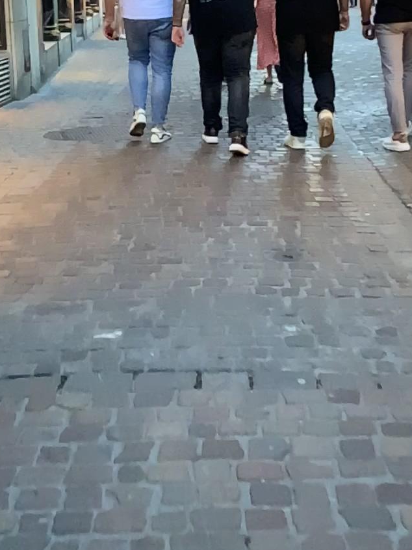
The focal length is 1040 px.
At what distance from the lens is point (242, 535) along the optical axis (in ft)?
8.20

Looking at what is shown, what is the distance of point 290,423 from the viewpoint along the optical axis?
2.98 meters

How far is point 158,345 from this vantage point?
3.68 metres

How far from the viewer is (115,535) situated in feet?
7.95

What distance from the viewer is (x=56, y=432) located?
291 cm

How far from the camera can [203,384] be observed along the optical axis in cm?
332

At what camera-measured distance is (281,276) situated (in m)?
4.46

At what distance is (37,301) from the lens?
4.15 m

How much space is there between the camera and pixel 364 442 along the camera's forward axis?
2.84 metres
